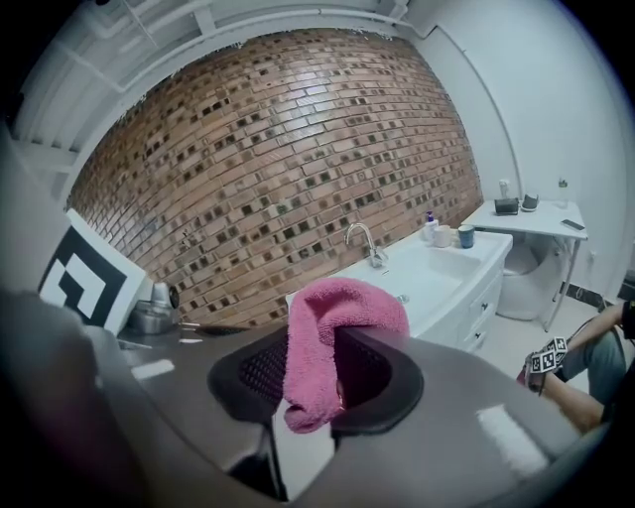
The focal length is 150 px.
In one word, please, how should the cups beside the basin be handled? Carefully
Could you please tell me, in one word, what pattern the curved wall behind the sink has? Brick
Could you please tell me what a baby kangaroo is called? A joey
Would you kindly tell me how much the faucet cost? The photo doesn't show what the faucet cost, so I can't tell.
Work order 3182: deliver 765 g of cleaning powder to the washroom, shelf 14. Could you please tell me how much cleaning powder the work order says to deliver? 765 g
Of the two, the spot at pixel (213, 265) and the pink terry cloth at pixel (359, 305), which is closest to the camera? The pink terry cloth at pixel (359, 305).
